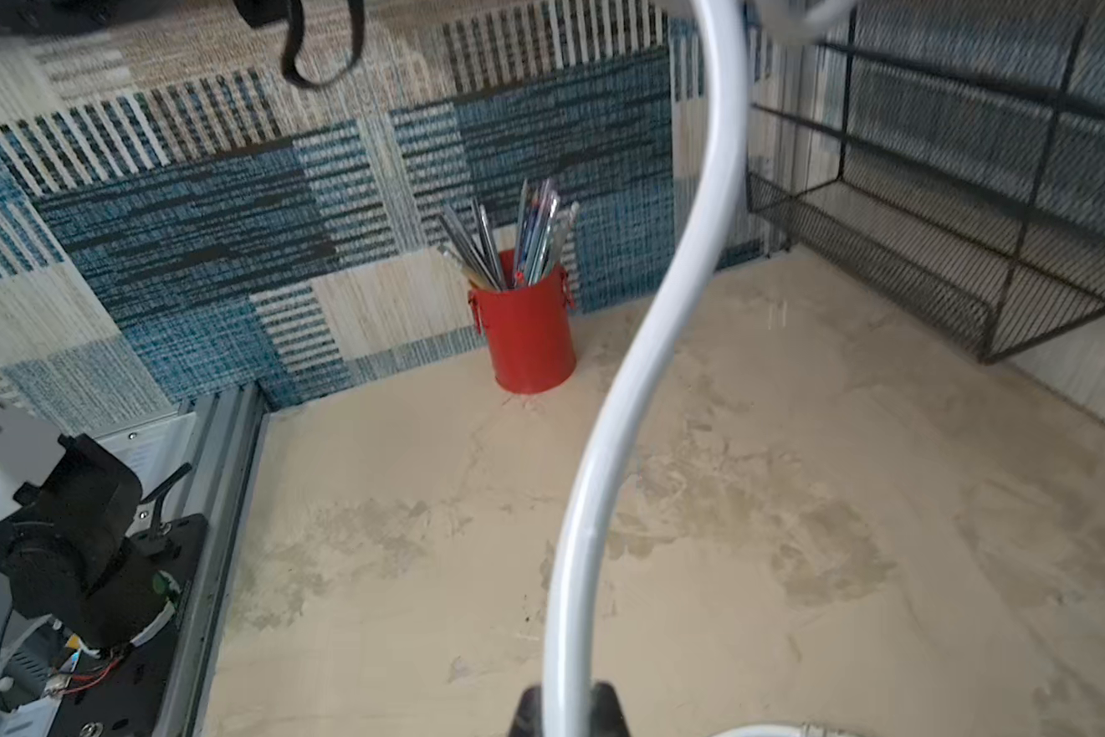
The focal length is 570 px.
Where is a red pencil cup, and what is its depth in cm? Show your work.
Position in the image: (520, 317)
Opposite edges: (517, 289), (545, 390)
Size in the image = √((545 - 517)² + (390 - 289)²) = 105 px
Physical size ≈ 10.9 cm
Distance = focal length · physical size / size in the image = 570 · 10.9 / 105 = 59.2 cm
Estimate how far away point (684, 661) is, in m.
0.366
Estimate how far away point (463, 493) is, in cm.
51.3
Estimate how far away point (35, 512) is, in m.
0.347
